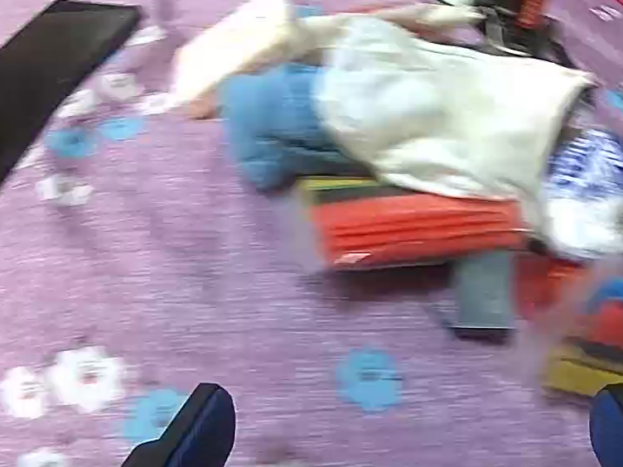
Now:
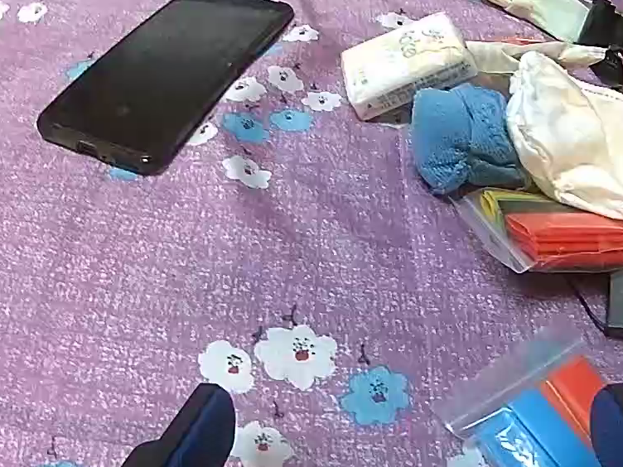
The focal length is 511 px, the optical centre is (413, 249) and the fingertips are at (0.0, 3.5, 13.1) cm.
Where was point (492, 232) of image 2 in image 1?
[310, 227]
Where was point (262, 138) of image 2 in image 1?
[86, 152]
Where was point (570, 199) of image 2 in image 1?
[399, 180]
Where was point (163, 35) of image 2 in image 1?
[11, 59]
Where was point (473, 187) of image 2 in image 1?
[298, 177]
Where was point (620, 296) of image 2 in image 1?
[464, 289]
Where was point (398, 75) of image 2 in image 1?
[227, 65]
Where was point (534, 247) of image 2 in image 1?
[335, 243]
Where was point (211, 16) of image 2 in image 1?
[58, 33]
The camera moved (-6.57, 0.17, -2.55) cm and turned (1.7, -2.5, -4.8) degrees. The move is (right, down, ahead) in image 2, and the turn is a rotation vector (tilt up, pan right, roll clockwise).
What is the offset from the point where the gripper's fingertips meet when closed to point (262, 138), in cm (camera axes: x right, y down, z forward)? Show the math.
In image 1: (86, 152)
Lens distortion: too large to triangulate
Depth by eye ≈ 23.0 cm
Right of the camera ≈ -7.1 cm
Down from the camera ≈ -5.3 cm
Offset = (right, down, depth) − fingertips = (-7.1, -5.3, 23.0) − (0.0, 3.5, 13.1) = (-7.1, -8.8, 9.9) cm
If I closed now, would that point be between the fingertips? no
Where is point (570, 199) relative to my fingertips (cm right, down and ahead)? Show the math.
In image 1: (399, 180)
Lens distortion: small
Without the rotation = (399, 180) rotated by (-1.7, 2.5, 4.8) degrees = (426, 195)
Parallax in x = 426 − 570 = -144 px
Pixels from centre = 426 − 413 = 13 px
Depth = (focal length × move right − pixels from centre × move ahead) ÷ parallax = (511 × (-6.57) − 13 × (-2.55)) ÷ (-144) = (-3357.27 − (-33.15)) ÷ (-144) = -3324.12 ÷ (-144) = 23.1 cm
Right of the camera ≈ 7.4 cm
Down from the camera ≈ -2.3 cm
Offset = (right, down, depth) − fingertips = (7.4, -2.3, 23.1) − (0.0, 3.5, 13.1) = (7.4, -5.8, 10.0) cm
If I closed now, would that point be between the fingertips? no
